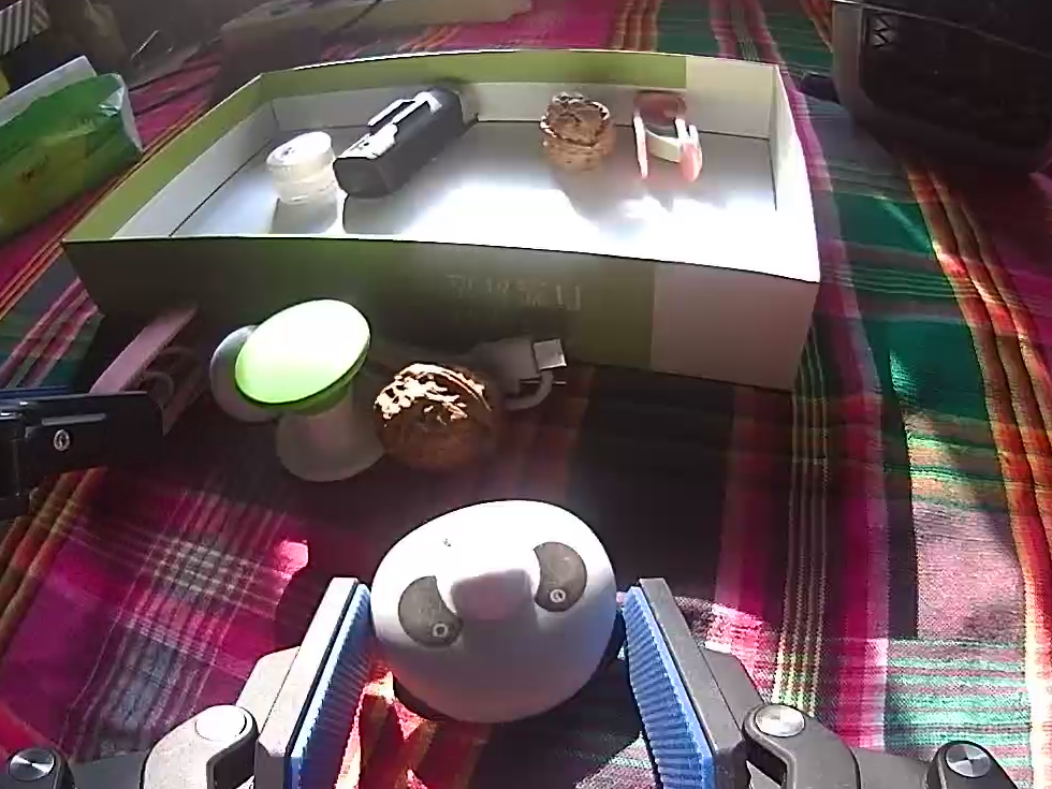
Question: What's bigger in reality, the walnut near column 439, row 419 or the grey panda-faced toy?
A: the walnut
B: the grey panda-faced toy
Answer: B

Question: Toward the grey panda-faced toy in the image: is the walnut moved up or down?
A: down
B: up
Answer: A

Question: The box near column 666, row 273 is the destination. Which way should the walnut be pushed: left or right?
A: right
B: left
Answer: A

